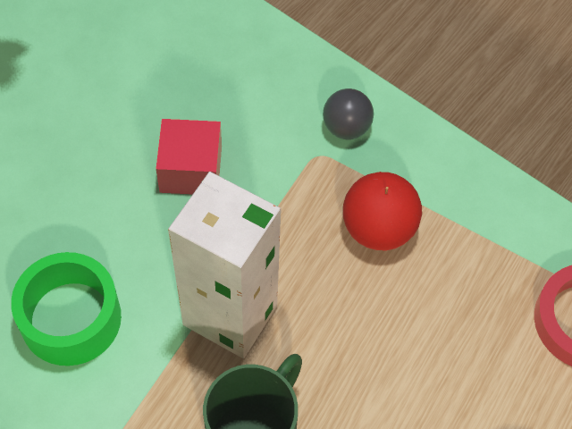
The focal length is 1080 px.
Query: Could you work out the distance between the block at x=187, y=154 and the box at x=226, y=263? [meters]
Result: 0.251
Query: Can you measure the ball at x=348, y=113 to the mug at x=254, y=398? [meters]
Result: 0.314
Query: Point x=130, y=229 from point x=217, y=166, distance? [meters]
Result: 0.110
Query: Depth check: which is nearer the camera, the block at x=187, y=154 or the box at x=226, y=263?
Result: box
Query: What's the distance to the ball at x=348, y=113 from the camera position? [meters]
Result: 1.126
